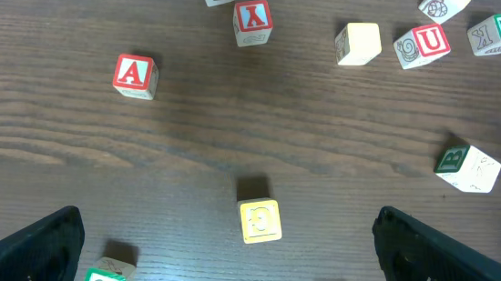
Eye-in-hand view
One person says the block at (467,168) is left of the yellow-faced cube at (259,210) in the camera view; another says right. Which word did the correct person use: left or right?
right

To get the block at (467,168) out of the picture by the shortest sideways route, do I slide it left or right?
right

